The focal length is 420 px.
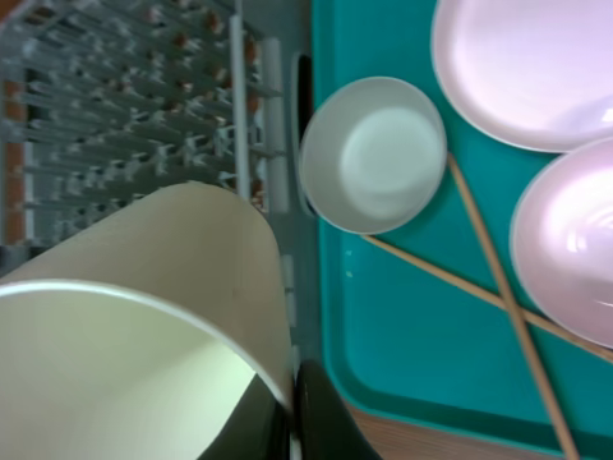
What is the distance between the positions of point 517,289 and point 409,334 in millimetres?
92

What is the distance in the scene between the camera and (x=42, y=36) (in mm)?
596

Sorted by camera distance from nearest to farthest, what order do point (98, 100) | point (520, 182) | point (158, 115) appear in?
point (520, 182) < point (158, 115) < point (98, 100)

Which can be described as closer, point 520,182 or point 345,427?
point 345,427

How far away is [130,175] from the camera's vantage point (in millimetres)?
538

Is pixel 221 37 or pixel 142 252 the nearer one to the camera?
pixel 142 252

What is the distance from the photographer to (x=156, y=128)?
1.642 ft

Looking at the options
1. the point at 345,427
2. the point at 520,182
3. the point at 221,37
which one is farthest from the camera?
the point at 221,37

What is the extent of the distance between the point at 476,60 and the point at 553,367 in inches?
9.01

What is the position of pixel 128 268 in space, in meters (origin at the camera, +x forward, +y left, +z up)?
(0.073, 0.032, -0.007)

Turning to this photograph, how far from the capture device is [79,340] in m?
0.113

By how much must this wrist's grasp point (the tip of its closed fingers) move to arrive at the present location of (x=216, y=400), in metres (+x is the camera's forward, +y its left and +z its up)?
(0.031, 0.024, -0.018)

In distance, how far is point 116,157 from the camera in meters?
0.558

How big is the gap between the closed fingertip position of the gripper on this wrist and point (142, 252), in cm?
4.4

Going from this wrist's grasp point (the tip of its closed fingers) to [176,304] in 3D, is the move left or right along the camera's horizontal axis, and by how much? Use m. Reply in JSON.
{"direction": "left", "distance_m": 0.018}

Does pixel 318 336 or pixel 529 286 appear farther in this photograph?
pixel 318 336

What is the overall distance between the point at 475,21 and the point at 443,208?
14.5 cm

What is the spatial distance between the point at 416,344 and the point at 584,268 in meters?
0.133

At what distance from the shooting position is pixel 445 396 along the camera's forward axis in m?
0.332

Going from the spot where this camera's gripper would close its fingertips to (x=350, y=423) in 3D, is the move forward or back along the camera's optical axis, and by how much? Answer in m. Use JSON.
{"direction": "back", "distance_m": 0.030}

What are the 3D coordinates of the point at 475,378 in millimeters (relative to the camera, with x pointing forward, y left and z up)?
(320, -129, -114)

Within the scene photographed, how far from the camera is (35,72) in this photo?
0.620m

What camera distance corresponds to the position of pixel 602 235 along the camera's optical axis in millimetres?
275

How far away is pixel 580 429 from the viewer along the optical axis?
28.4 centimetres

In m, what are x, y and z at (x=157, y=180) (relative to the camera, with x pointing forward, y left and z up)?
(0.510, 0.186, 0.061)

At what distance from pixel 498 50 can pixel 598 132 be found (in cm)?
9.1

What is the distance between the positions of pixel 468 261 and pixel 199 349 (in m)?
0.247
